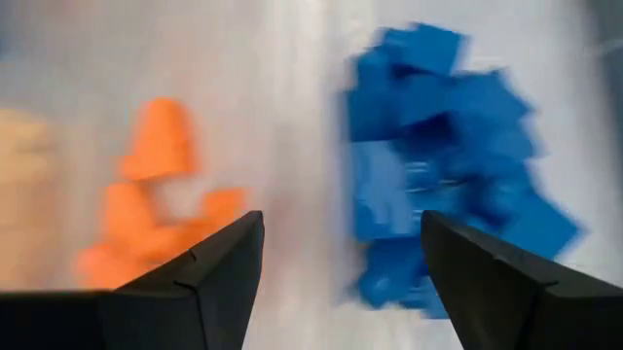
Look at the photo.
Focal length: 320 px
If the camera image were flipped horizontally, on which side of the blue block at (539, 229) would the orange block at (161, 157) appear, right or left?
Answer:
right
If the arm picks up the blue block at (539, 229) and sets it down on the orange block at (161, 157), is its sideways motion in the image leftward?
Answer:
yes
